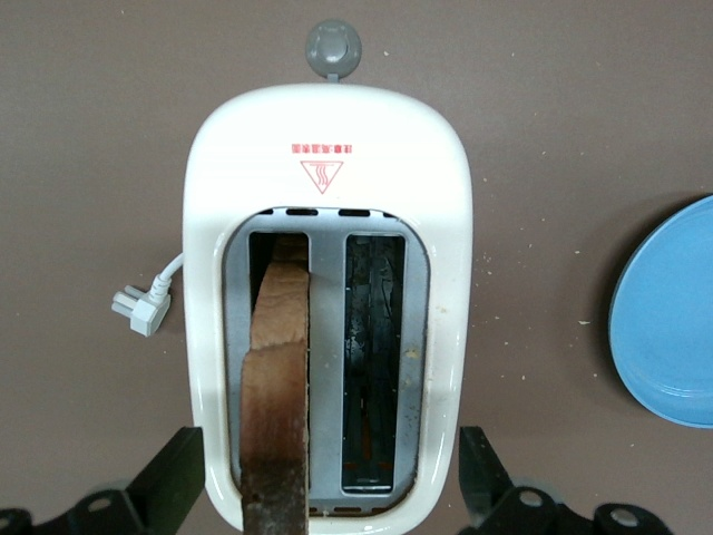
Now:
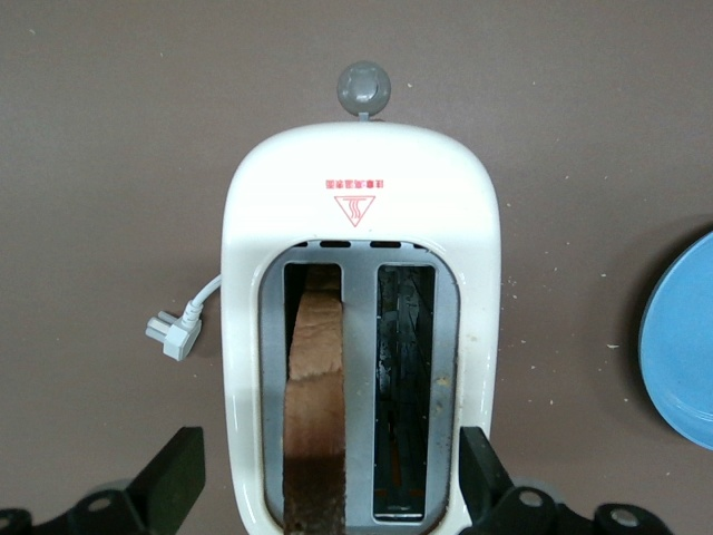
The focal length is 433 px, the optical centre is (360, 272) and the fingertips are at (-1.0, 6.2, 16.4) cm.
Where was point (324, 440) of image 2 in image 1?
[282, 410]
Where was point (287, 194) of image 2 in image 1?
[251, 158]
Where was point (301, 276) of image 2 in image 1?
[268, 247]
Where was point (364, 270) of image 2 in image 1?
[332, 239]
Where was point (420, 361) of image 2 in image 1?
[393, 336]
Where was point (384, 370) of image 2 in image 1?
[358, 346]
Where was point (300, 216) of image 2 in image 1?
[265, 182]
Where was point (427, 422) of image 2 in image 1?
[396, 396]
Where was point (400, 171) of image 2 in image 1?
[370, 134]
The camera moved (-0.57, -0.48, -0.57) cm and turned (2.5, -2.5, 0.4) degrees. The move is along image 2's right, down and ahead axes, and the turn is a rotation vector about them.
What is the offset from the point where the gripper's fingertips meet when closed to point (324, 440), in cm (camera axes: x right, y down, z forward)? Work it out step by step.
In image 1: (282, 410)
Lens distortion: small
With the camera's turn undone = (282, 410) rotated by (-2.5, 2.5, -0.4) degrees = (301, 431)
Parallax in x = 301 − 324 = -23 px
Pixels from centre = 301 − 360 = -59 px
Depth = (focal length × move right − pixels from centre × move ahead) ÷ parallax = (433 × (-0.57) − (-59) × (-0.57)) ÷ (-23) = (-246.81 − 33.63) ÷ (-23) = -280.44 ÷ (-23) = 12.2 cm
Right of the camera = (x − centre x) × depth ÷ focal length = (324 − 360) × 12.2 ÷ 433 = -1.0 cm
Down from the camera = (y − centre y) × depth ÷ focal length = (440 − 272) × 12.2 ÷ 433 = 4.7 cm
From the fingertips = (right, down, depth) − fingertips = (-1.0, 4.7, 12.2) − (-1.0, 6.2, 16.4) = (0.0, -1.5, -4.2) cm
Is that point where the fingertips would close? no
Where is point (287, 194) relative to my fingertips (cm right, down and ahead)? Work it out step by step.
In image 1: (251, 158)
Lens distortion: small
With the camera's turn undone = (251, 158) rotated by (-2.5, 2.5, -0.4) degrees = (271, 180)
Parallax in x = 271 − 287 = -16 px
Pixels from centre = 271 − 360 = -89 px
Depth = (focal length × move right − pixels from centre × move ahead) ÷ parallax = (433 × (-0.57) − (-89) × (-0.57)) ÷ (-16) = (-246.81 − 50.73) ÷ (-16) = -297.54 ÷ (-16) = 18.6 cm
Right of the camera = (x − centre x) × depth ÷ focal length = (287 − 360) × 18.6 ÷ 433 = -3.1 cm
Down from the camera = (y − centre y) × depth ÷ focal length = (194 − 272) × 18.6 ÷ 433 = -3.4 cm
From the fingertips = (right, down, depth) − fingertips = (-3.1, -3.4, 18.6) − (-1.0, 6.2, 16.4) = (-2.1, -9.6, 2.2) cm
Is that point where the fingertips would close? no
